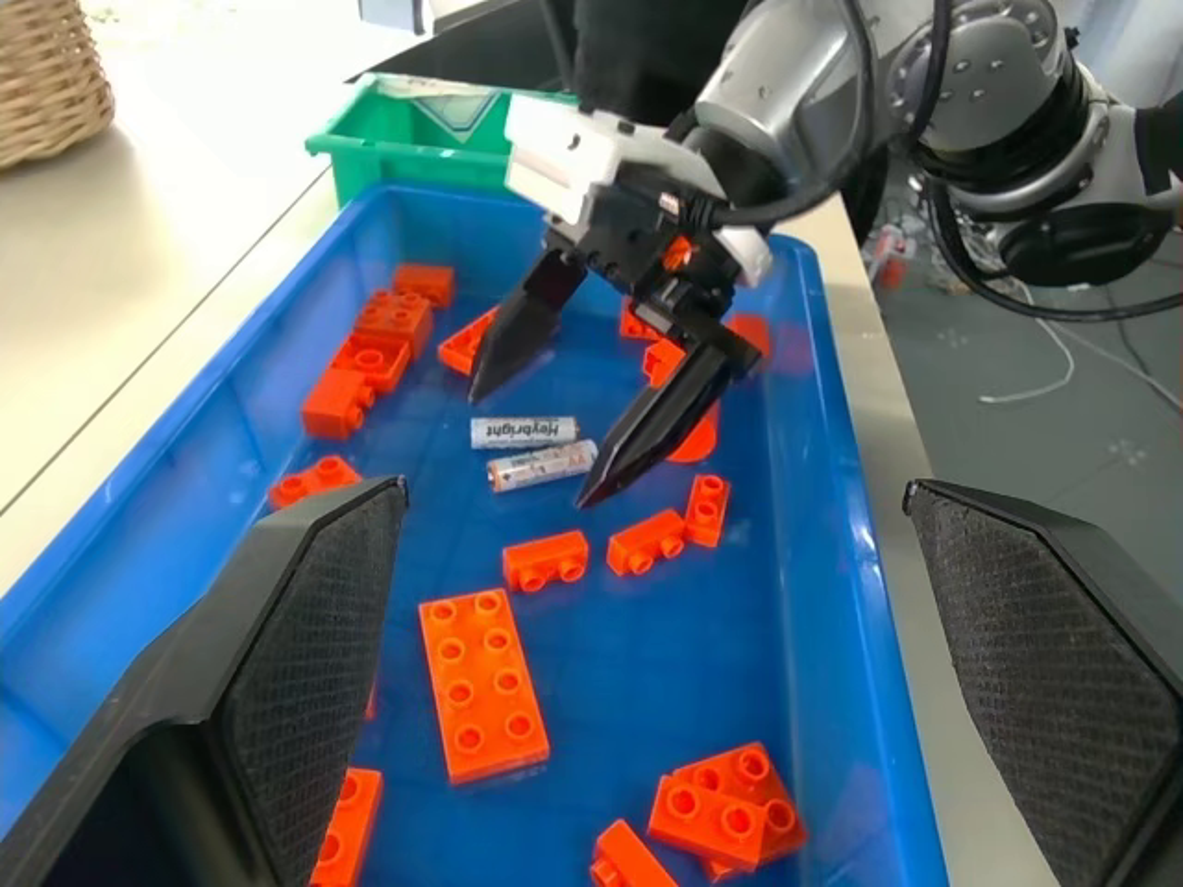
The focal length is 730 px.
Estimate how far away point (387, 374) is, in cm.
32.5
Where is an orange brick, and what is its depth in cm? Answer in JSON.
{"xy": [487, 706], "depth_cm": 22.3}
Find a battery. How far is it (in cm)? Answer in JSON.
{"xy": [527, 433], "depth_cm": 31.1}
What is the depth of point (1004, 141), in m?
0.282
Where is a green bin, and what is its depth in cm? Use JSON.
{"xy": [409, 128], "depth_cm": 47.7}
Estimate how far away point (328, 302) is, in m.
0.323
